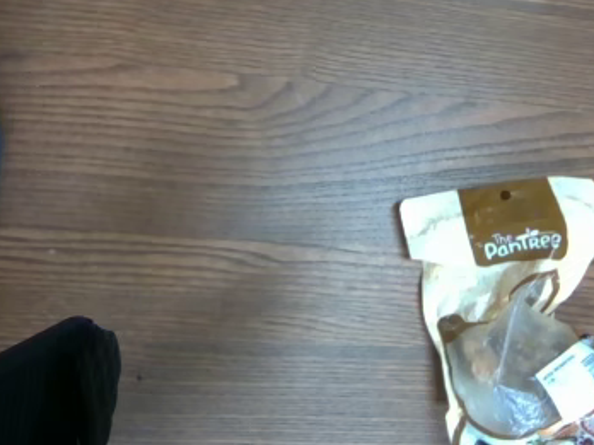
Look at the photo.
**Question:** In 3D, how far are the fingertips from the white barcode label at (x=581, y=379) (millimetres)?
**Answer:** Approximately 327 mm

